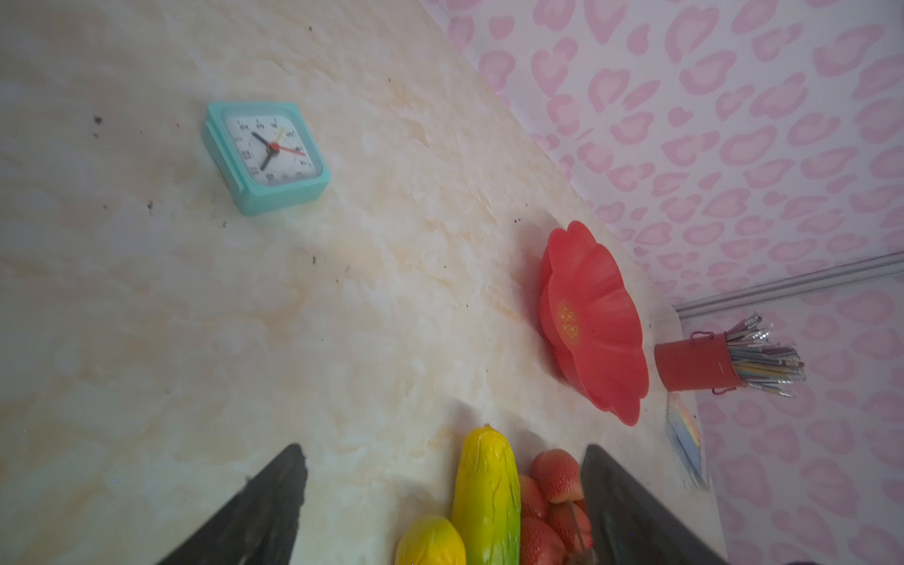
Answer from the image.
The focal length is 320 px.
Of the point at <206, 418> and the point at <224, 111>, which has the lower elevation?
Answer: The point at <206, 418>
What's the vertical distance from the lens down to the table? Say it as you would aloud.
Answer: Twenty-three centimetres
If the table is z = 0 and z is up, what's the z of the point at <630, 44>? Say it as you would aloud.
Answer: Seventeen centimetres
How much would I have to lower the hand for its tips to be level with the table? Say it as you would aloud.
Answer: Fourteen centimetres
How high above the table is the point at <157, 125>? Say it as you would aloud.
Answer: Zero centimetres
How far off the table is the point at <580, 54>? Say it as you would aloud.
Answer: Twelve centimetres
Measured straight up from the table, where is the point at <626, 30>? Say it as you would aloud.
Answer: Eighteen centimetres
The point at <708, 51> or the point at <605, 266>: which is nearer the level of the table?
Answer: The point at <605, 266>
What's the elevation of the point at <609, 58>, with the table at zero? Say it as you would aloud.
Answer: Fourteen centimetres
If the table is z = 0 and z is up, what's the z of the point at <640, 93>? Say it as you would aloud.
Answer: Fifteen centimetres
